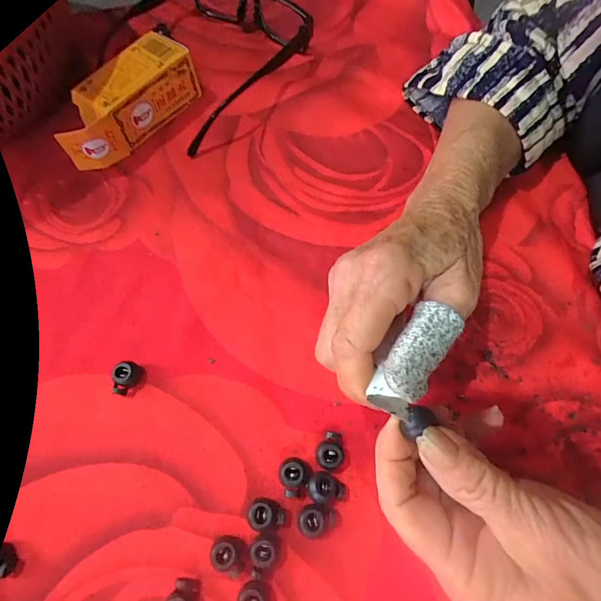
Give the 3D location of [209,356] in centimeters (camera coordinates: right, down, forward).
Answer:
(-5.5, 3.4, 24.4)

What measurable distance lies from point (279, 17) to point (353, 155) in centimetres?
16.0

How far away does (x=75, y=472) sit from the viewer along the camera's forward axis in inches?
8.73

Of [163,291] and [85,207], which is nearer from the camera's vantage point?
[163,291]

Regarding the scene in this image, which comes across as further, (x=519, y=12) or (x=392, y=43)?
(x=392, y=43)

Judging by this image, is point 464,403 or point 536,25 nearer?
point 464,403

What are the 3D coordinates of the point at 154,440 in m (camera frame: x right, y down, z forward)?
(-0.082, 0.079, 0.228)

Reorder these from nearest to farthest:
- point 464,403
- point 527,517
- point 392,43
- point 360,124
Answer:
point 527,517 < point 464,403 < point 360,124 < point 392,43

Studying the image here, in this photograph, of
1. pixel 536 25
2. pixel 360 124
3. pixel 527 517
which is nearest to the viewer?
pixel 527 517

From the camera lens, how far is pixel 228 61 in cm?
34.1

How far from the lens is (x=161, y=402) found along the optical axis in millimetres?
235

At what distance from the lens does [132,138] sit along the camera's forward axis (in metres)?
0.30

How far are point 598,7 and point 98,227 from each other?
318 millimetres

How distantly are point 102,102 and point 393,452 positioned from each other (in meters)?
0.28

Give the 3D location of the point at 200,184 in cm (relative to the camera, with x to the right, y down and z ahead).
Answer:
(-7.3, -8.4, 29.6)

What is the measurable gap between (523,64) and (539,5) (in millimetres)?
44

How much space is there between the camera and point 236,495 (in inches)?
8.63

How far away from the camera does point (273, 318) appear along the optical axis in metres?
0.25

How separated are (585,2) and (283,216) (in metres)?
0.20

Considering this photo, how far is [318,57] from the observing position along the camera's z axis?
336 millimetres

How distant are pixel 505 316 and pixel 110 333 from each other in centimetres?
24.2

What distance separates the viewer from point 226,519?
21.5 centimetres

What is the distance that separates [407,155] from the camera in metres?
0.30
